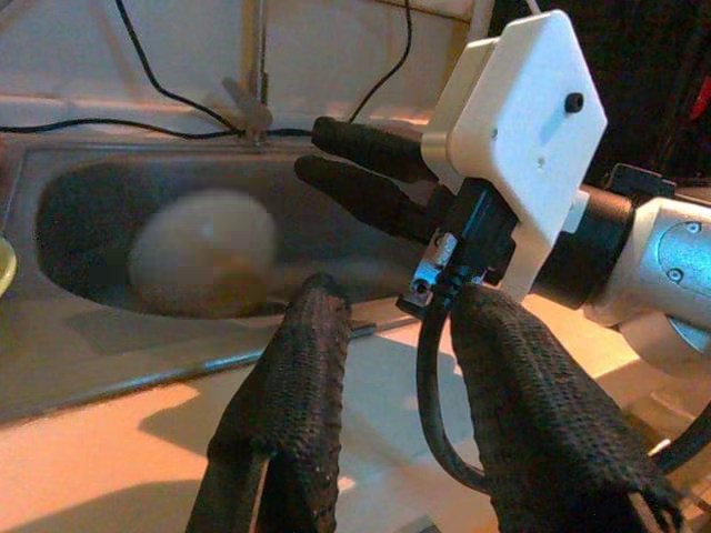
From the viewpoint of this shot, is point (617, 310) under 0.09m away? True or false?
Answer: false
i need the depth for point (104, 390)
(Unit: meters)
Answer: Its depth is about 0.170m.
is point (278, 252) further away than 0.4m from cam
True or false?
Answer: true
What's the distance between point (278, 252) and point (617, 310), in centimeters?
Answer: Roughly 48.1cm.
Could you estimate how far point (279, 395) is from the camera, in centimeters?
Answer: Depth: 6.5cm.
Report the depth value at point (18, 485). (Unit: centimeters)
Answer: Roughly 13.7cm from the viewpoint.
